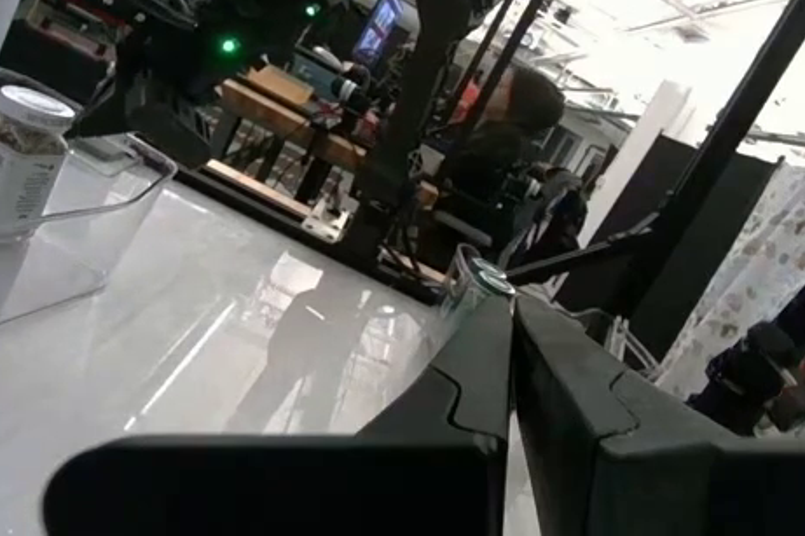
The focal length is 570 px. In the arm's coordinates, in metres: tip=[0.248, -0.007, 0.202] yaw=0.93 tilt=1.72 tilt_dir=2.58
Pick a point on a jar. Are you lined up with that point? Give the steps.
Jar: at (14, 154)
Spot straight below the gripper: below the picture
Offset right in the picture ≈ -0.303 m
Offset up in the picture ≈ 0.299 m
Picture right, in the arm's axes = (cos(yaw), sin(yaw)) = (cos(0.93), sin(0.93)) = (0.598, 0.802)
Picture up, in the arm's axes = (-sin(yaw), cos(yaw)) = (-0.802, 0.598)
Move = offset right × picture right + offset up × picture up = -0.303 × (0.598, 0.802) + 0.299 × (-0.802, 0.598) = (-0.421, -0.064) m
Goal = tip + move = (0.248, -0.007) + (-0.421, -0.064) = (-0.173, -0.071) m
Distance to move = √((-0.421)² + (-0.064)²) = 0.426 m
Lined up (within 0.02 m)? 0.426 ≥ 0.02, so no
